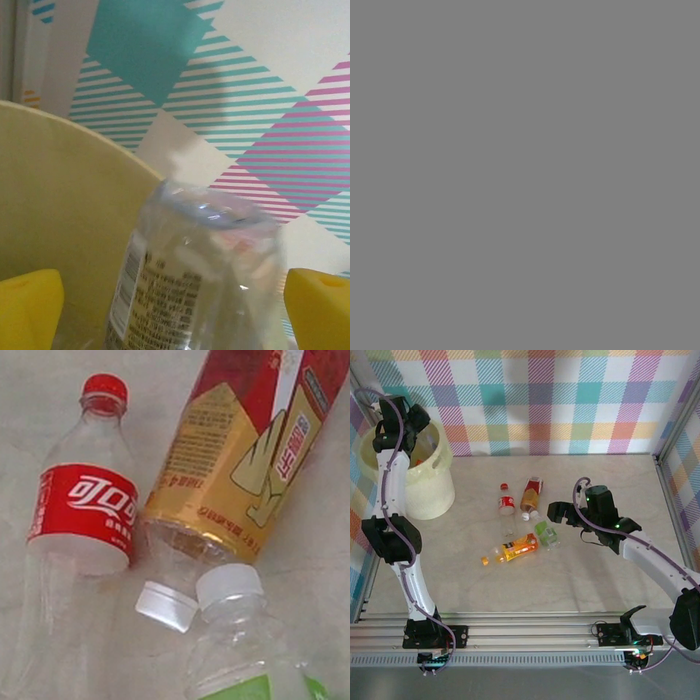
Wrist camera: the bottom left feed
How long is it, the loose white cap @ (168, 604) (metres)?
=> around 0.030 m
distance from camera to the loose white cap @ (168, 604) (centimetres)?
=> around 29.7 cm
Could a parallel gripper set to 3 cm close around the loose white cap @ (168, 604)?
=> yes
